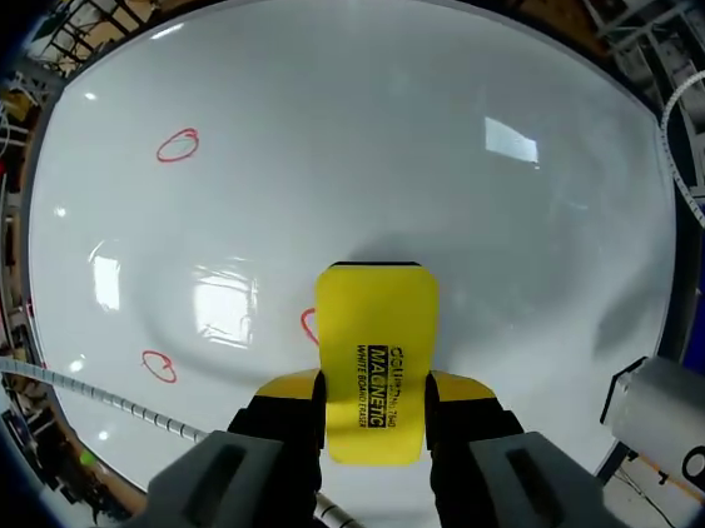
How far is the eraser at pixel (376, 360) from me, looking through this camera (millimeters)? 94 mm
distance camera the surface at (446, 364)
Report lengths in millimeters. 145 mm
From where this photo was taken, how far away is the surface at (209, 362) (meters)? 0.150 m
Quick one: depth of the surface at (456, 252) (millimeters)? 139 mm
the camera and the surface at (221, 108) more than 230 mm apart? No
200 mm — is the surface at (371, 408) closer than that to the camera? Yes
